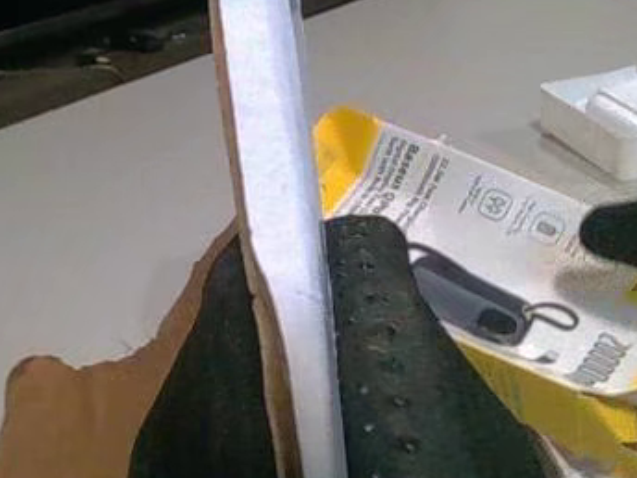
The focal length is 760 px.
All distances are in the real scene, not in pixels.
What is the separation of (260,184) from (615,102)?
0.46 metres

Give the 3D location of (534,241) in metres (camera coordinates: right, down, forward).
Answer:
(0.081, 0.001, 0.295)

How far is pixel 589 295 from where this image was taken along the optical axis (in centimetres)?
28.3

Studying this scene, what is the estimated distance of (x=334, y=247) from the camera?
0.08 meters

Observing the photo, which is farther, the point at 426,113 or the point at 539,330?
the point at 426,113

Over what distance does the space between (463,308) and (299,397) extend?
22.5 centimetres

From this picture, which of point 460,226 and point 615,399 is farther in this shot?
point 460,226

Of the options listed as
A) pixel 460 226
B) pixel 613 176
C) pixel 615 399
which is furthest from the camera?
pixel 613 176

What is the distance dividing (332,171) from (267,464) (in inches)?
10.64

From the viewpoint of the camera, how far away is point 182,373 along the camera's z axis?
6.9 cm

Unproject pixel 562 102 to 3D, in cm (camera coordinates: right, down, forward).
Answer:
(15.6, -8.9, 49.7)

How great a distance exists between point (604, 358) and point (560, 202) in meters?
0.06

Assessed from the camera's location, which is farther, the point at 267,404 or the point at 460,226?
the point at 460,226

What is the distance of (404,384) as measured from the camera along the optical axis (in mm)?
65

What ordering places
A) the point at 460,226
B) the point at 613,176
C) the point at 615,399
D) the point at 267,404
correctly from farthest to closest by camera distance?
the point at 613,176
the point at 460,226
the point at 615,399
the point at 267,404

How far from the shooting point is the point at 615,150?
0.45 metres

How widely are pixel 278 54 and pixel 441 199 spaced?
0.25 m

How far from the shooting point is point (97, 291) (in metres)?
0.40

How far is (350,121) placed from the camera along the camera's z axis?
1.084 feet

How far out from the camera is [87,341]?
356mm

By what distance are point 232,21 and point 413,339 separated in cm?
3.5

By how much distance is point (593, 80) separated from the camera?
513 millimetres

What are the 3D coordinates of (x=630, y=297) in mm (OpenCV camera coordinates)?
(111, 20, 281)
